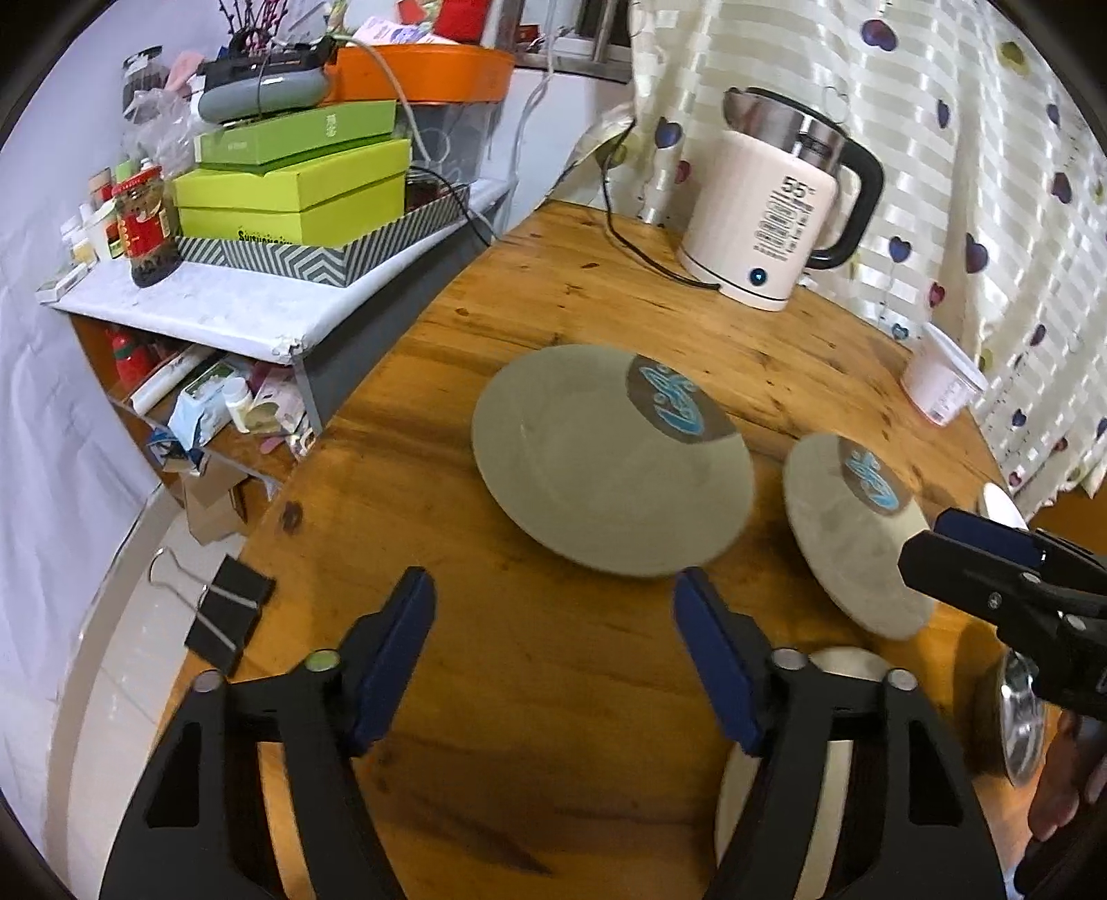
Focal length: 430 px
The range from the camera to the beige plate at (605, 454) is 22.1 cm.
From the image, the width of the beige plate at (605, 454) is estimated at 14.8 cm.
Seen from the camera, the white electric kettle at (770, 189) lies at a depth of 30.9 cm.
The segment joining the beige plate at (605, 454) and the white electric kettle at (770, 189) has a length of 33.3 cm.
